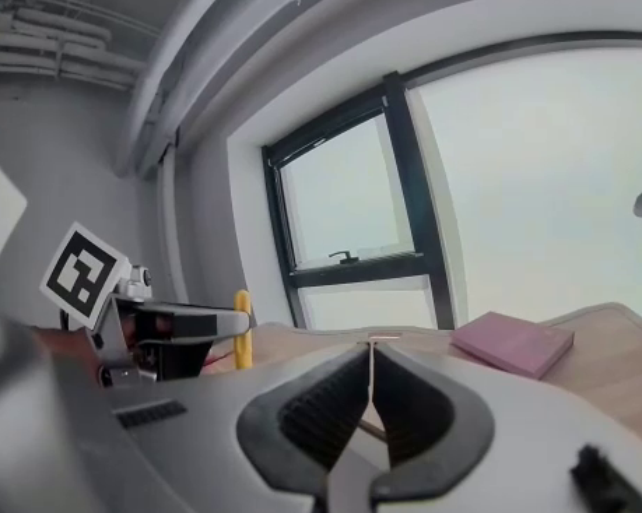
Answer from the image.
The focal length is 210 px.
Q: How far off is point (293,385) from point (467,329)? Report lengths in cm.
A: Best guess: 53.3 centimeters.
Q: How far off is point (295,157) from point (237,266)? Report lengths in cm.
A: Best guess: 72.5 centimeters.
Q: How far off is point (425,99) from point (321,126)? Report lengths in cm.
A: Best guess: 58.3 centimeters.
